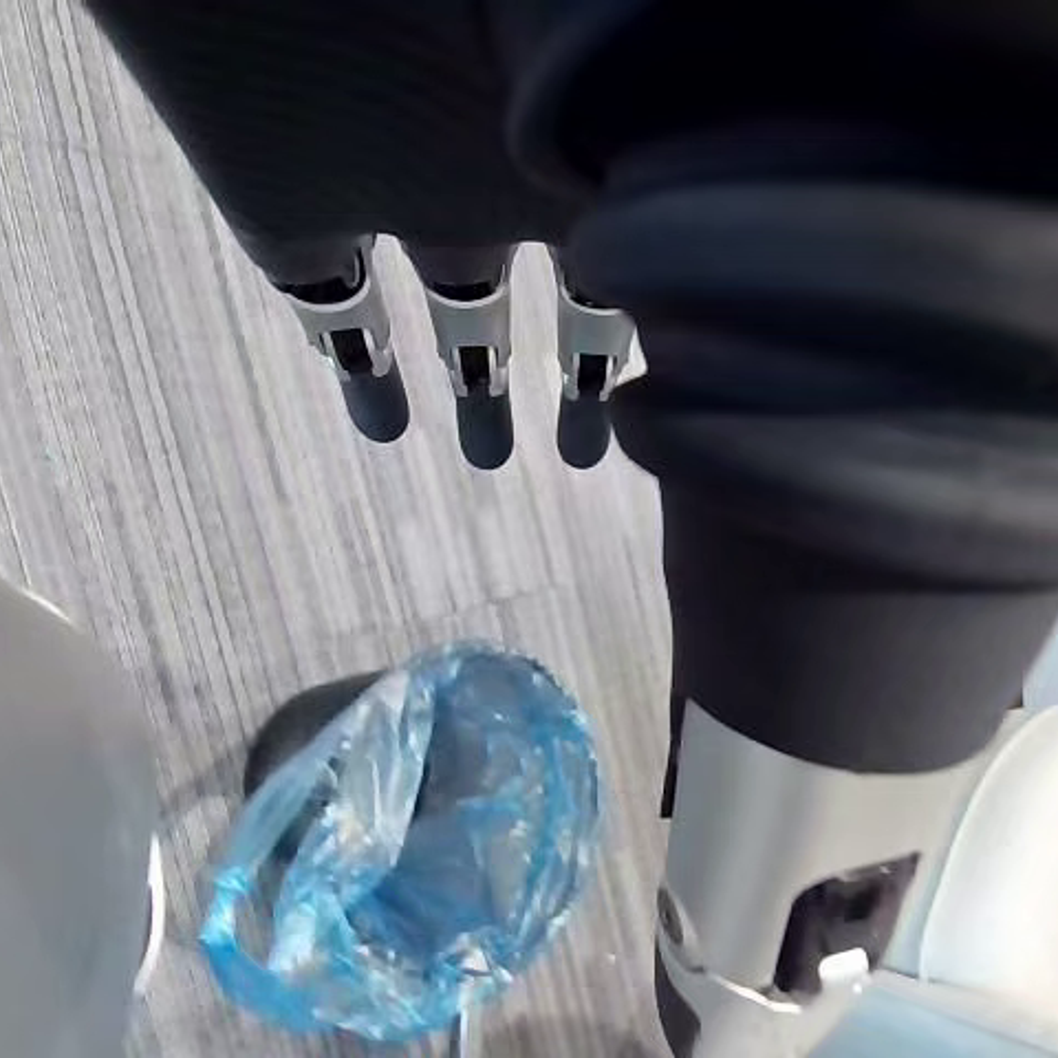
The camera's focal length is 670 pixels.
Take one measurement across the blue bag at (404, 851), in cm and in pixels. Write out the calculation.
True size ≈ 19.2 cm
Edges: (308, 745), (515, 974)
Apparent size = √((515 − 308)² + (974 − 745)²) = 309 px
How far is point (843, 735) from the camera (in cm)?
6.9
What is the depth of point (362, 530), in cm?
61.6
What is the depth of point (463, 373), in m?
0.159
